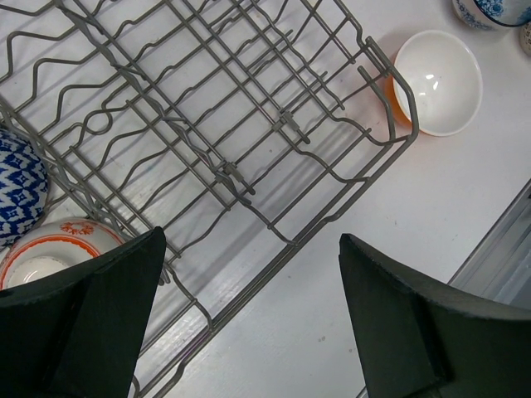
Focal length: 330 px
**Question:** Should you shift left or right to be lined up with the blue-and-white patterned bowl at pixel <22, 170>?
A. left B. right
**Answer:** A

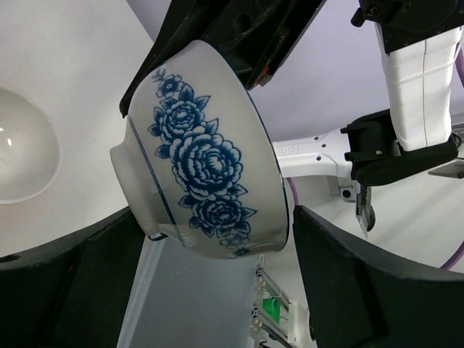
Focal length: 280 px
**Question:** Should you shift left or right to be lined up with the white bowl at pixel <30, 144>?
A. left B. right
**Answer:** A

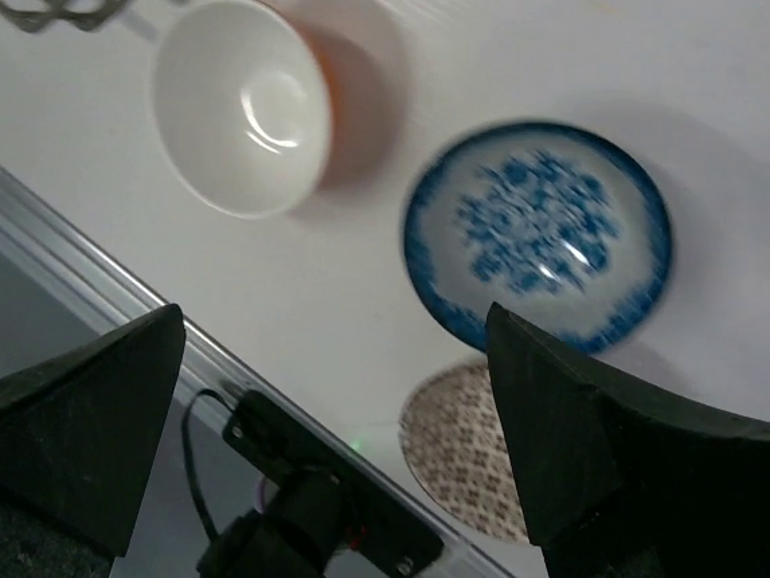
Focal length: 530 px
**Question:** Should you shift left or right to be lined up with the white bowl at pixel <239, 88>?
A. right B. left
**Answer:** B

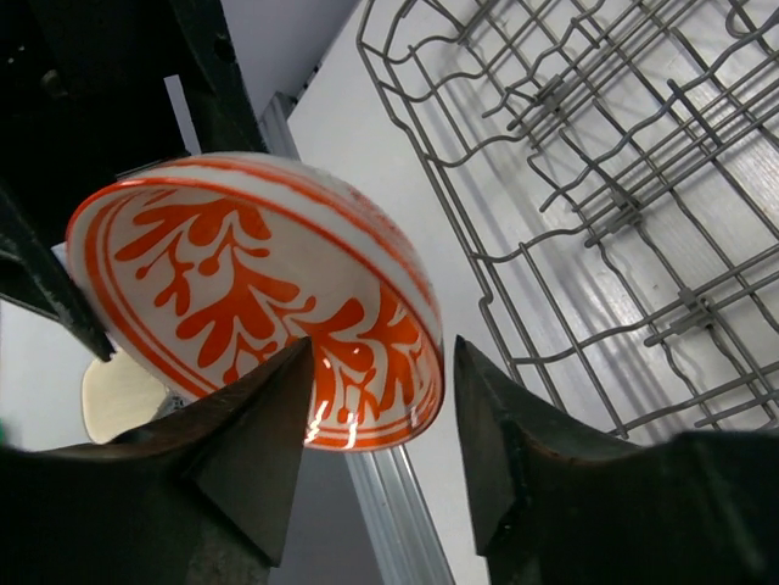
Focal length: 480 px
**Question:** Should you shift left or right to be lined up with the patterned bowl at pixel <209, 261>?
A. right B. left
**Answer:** B

